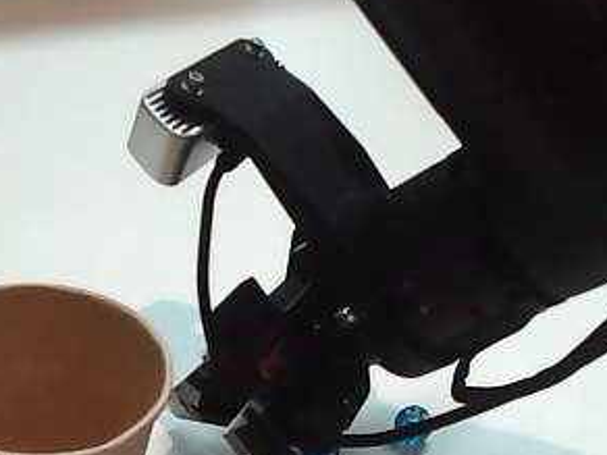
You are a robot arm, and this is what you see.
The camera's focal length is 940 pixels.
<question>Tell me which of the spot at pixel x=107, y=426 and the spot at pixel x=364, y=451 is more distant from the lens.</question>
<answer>The spot at pixel x=364, y=451</answer>
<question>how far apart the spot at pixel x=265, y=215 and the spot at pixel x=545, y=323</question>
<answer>157mm</answer>
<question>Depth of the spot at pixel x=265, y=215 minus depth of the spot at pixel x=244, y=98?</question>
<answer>217mm</answer>
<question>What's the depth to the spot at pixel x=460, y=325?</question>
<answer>284mm</answer>
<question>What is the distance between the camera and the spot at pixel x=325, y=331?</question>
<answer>292mm</answer>
